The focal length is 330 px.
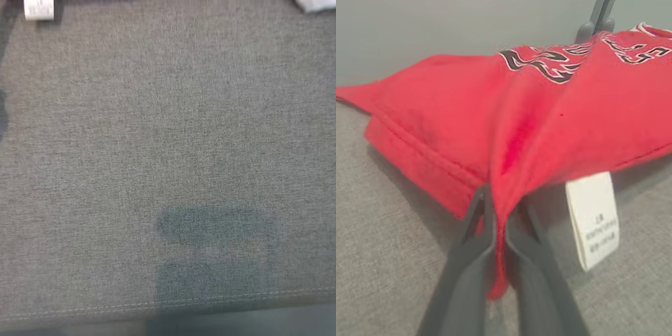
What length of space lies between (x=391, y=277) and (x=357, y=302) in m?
0.017

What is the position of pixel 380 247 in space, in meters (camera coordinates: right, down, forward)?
(-0.062, 0.040, 0.169)

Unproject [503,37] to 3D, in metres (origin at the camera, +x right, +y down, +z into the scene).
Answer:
(-0.002, -0.232, 0.583)

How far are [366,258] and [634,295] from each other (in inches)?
5.15

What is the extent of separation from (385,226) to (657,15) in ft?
2.767

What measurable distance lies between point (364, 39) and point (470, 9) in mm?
168

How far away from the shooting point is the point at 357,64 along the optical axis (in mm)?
467

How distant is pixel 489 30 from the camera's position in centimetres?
55.5

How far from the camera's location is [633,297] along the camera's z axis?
162 millimetres

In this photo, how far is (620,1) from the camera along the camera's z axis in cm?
67.9

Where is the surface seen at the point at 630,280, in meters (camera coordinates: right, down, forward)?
(0.063, 0.056, 0.167)

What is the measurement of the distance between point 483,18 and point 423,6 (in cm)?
11.0

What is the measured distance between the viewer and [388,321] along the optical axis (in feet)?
0.479

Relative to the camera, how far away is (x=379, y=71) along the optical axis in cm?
49.4

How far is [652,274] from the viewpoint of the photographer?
0.172 meters

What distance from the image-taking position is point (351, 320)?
0.145 metres

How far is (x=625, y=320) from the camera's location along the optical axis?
0.509 ft
